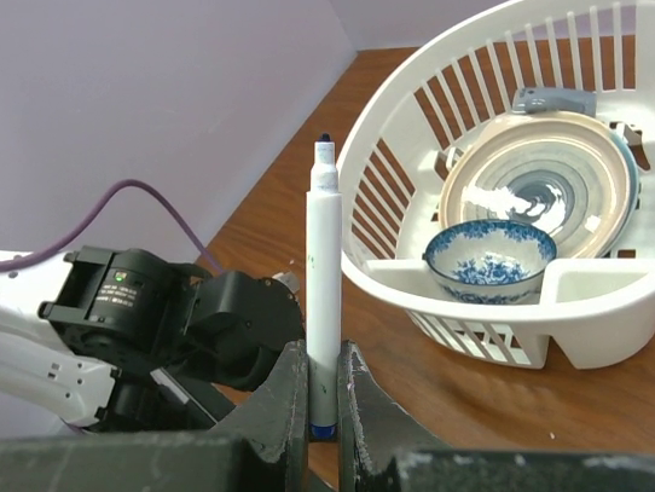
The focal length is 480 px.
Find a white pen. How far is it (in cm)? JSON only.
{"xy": [323, 259], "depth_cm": 12.2}
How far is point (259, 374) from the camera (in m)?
0.388
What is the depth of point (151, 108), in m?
0.771
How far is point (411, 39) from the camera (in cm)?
88.9
